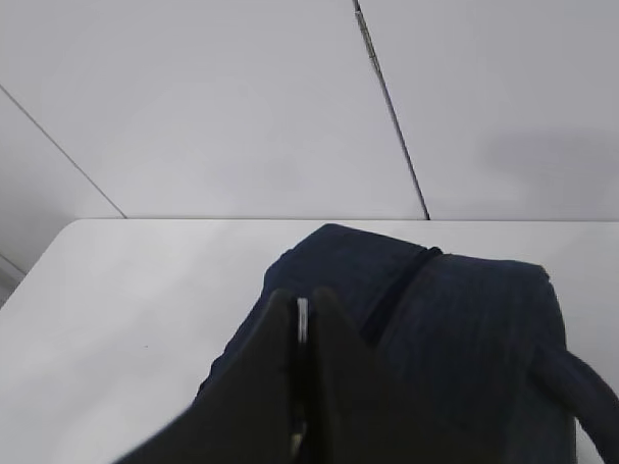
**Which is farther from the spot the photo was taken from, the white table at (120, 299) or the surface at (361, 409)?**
The white table at (120, 299).

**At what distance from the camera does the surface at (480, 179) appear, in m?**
0.402 m.

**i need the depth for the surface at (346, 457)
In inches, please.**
2.4 in.

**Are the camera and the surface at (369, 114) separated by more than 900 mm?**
No.

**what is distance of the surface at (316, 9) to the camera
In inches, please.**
12.8 in.

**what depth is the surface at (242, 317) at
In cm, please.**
47.4 cm.

